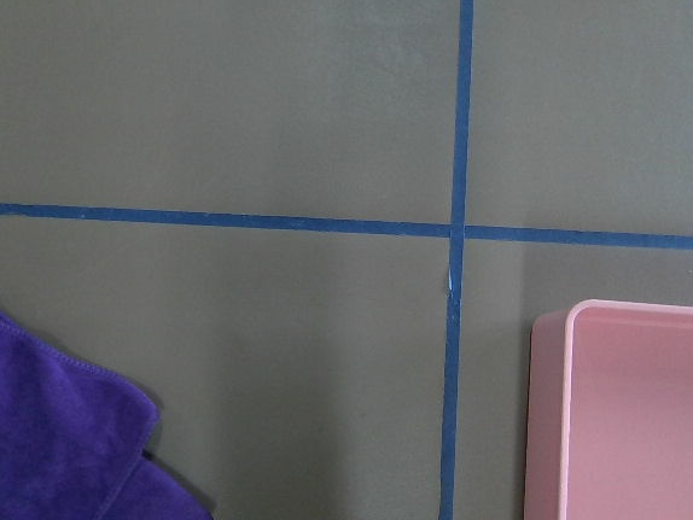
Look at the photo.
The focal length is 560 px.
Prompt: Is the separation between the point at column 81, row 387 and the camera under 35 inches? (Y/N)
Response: Y.

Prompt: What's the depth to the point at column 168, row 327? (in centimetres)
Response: About 42.7 centimetres.

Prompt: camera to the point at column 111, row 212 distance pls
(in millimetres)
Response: About 436 millimetres.

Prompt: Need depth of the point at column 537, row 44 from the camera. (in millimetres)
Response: About 427 millimetres.

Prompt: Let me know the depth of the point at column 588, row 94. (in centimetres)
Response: About 42.2 centimetres.

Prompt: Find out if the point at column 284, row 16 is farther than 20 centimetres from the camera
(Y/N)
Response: Y.

